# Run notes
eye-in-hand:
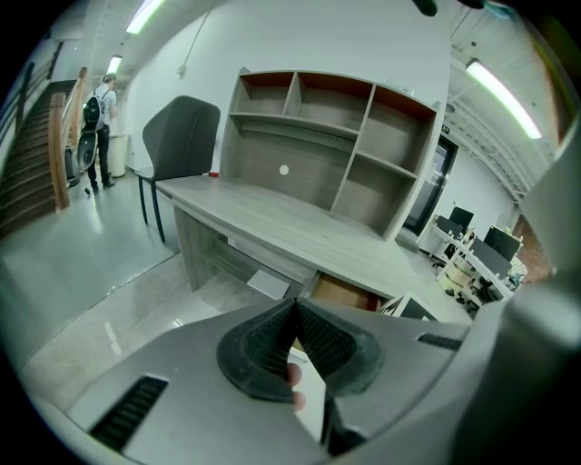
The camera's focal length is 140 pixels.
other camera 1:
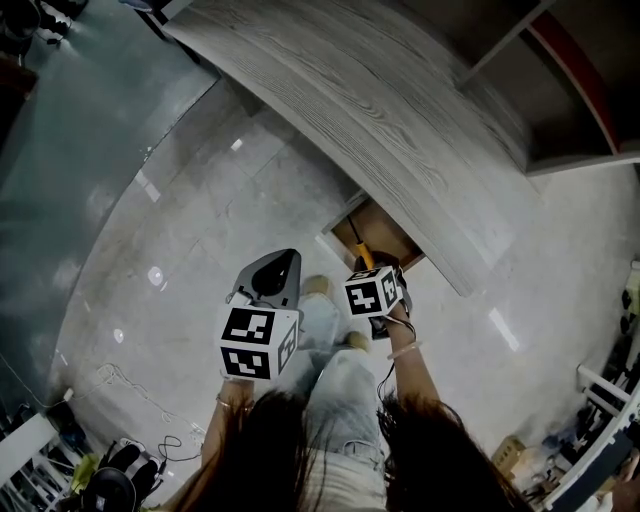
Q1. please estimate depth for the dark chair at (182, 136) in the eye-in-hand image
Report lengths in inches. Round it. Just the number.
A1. 18

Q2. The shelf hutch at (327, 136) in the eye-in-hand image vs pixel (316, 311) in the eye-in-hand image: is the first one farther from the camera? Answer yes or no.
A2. yes

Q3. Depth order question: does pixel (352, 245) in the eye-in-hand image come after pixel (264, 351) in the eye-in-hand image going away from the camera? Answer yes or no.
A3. yes

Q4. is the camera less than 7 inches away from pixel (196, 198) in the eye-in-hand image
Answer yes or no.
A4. no

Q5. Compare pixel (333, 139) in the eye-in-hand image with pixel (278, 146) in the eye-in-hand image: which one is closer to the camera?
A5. pixel (333, 139) in the eye-in-hand image

